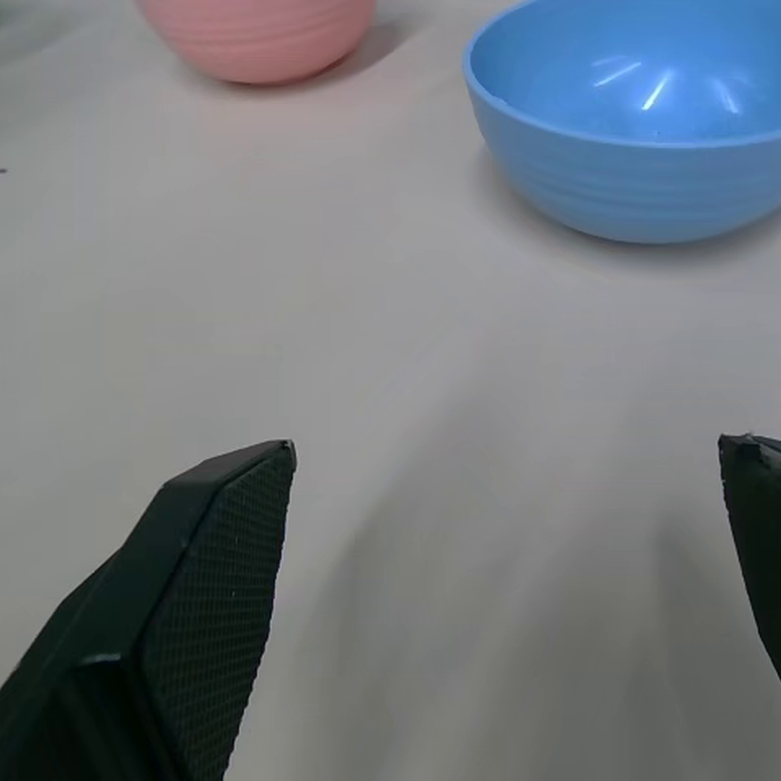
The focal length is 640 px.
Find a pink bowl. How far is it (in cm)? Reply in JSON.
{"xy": [251, 41], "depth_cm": 28.7}
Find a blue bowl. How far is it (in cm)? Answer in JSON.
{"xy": [648, 121], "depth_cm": 24.4}
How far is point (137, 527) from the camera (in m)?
0.071
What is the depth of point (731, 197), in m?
0.178
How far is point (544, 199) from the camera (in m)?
0.206
